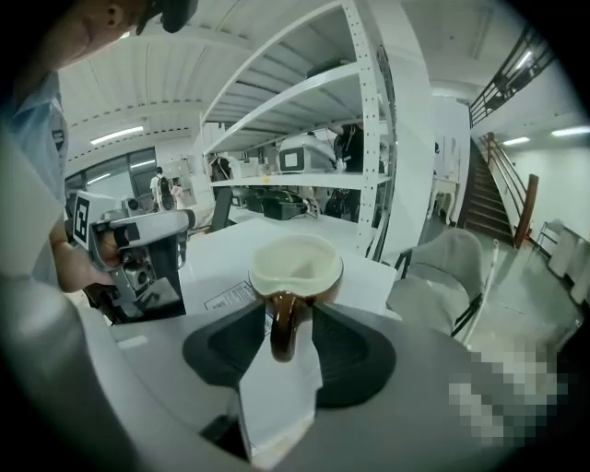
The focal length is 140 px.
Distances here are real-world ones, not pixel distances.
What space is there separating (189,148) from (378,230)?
5.42 metres

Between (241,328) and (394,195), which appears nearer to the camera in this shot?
(241,328)

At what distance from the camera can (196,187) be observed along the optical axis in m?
3.84

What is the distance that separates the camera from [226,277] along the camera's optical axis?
211 millimetres

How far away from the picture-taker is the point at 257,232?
0.37 meters

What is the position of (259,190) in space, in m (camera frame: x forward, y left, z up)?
(1.435, 0.344, 0.460)

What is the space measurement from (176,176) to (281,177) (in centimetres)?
447.1

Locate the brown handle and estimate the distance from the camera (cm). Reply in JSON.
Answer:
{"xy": [284, 325], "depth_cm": 9.7}

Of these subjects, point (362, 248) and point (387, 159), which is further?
point (387, 159)

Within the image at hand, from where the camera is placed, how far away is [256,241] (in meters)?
0.32

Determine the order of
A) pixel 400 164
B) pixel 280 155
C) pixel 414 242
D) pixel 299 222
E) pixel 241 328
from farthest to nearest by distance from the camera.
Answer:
1. pixel 299 222
2. pixel 280 155
3. pixel 414 242
4. pixel 400 164
5. pixel 241 328

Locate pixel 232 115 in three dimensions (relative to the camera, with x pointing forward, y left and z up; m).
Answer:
(1.356, 0.733, 1.466)

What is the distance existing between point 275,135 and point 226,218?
99.8 cm

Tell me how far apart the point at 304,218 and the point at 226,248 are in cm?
101.3

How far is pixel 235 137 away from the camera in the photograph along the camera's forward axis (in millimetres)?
1092

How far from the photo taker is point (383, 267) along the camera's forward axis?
201 mm

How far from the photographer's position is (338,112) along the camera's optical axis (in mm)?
727

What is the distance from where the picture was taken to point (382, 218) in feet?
2.90
